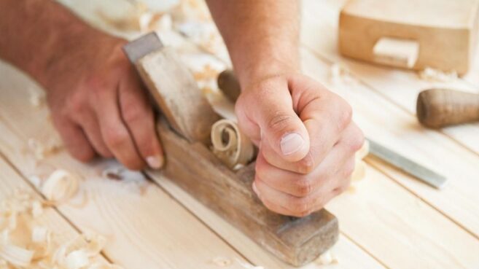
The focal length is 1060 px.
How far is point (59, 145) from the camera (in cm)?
101.5
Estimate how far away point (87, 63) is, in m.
0.99
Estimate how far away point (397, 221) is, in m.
0.92
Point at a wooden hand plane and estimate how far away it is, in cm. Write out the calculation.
Position in the image: (208, 168)
Edges: (123, 48), (305, 262)
Apparent span = √((305 - 123)² + (262 - 48)²) = 281 px
True span ≈ 24.3 cm
Distance = focal length · true span / apparent span = 1060 · 24.3 / 281 = 91.7 cm
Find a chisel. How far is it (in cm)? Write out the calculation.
Position in the image: (375, 149)
Edges: (218, 79), (443, 181)
Apparent span = √((443 - 218)² + (181 - 79)²) = 247 px
True span ≈ 22.6 cm
Distance = focal length · true span / apparent span = 1060 · 22.6 / 247 = 97.0 cm
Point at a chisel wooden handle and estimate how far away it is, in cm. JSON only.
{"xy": [464, 107], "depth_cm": 98.5}
